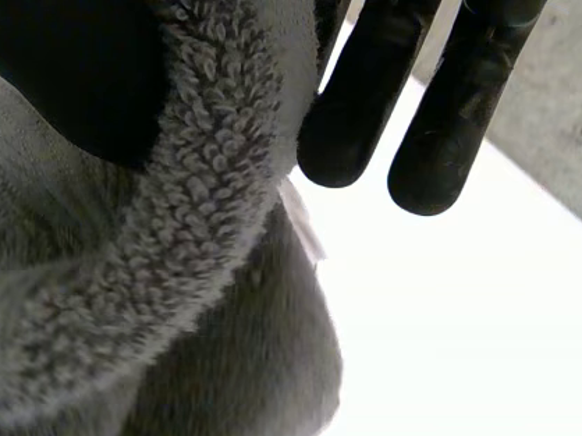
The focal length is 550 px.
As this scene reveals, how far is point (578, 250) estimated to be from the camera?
59.7 centimetres

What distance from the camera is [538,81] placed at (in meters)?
0.673

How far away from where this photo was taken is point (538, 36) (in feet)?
2.165

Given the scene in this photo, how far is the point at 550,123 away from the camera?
67.6 cm

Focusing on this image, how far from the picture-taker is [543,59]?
66.3 centimetres
